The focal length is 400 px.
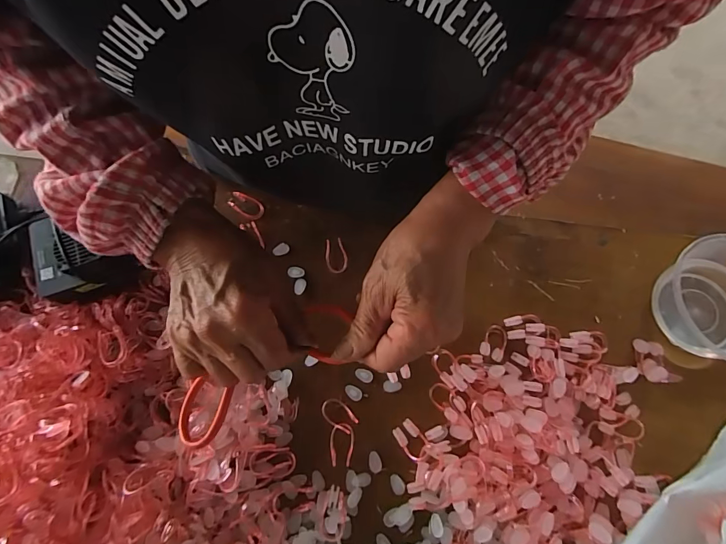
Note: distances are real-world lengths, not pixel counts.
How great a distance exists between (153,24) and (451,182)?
175 millimetres

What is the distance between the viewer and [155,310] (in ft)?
1.279

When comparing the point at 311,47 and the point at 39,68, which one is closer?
the point at 311,47

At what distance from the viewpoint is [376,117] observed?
20.4 cm

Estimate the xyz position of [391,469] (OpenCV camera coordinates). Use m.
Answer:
(0.026, 0.178, 0.361)

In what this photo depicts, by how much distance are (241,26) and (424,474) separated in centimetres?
34.7

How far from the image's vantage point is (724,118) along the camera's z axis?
1203mm

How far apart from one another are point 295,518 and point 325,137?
316 mm

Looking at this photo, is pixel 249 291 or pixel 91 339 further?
pixel 91 339

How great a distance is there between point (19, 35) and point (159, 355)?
0.260 meters

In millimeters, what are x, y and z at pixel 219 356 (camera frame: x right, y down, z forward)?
(-93, 55, 261)

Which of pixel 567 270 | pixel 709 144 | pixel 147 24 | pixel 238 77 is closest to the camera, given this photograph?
pixel 147 24

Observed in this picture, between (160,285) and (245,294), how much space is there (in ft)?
0.627

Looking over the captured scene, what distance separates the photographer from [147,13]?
0.156m

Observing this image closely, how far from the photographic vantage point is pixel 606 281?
0.411 m

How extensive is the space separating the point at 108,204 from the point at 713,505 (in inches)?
19.00

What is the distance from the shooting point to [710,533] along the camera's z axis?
0.301 meters

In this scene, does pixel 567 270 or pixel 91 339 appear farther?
pixel 567 270

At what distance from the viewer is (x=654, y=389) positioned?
38.5cm

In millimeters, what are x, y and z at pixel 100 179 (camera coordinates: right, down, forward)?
(-161, -57, 244)

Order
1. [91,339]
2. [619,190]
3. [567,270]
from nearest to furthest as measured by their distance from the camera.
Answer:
[91,339]
[567,270]
[619,190]

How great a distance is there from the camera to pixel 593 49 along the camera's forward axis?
23.8cm

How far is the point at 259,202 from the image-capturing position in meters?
0.431
